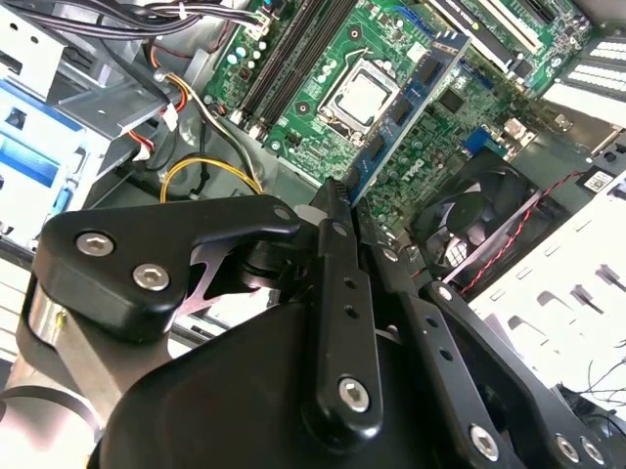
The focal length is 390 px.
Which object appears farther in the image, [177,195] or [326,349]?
[177,195]

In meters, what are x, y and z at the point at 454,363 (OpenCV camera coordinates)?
(0.031, 0.029, 0.083)

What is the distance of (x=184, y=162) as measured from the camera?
1.097 ft

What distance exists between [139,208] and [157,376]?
4.3 centimetres

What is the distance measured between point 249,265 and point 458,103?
0.992 feet

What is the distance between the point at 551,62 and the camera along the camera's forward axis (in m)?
0.328

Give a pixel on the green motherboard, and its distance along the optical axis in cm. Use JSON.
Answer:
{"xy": [323, 118], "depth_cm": 35.0}

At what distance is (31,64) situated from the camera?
19.6 cm

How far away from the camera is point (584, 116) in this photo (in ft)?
0.920

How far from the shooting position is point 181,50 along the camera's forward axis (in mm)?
338

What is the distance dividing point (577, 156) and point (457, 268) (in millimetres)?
113

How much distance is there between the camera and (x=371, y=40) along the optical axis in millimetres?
321

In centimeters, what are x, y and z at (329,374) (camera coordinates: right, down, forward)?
(0.3, 2.5, 6.7)

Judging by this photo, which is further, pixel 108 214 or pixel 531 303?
pixel 531 303

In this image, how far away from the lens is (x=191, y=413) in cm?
5.8

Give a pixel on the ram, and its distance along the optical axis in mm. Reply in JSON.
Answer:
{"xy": [412, 98], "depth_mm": 152}

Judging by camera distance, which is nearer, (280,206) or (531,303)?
(280,206)

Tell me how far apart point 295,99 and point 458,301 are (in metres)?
0.271

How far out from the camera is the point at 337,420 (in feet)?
0.198
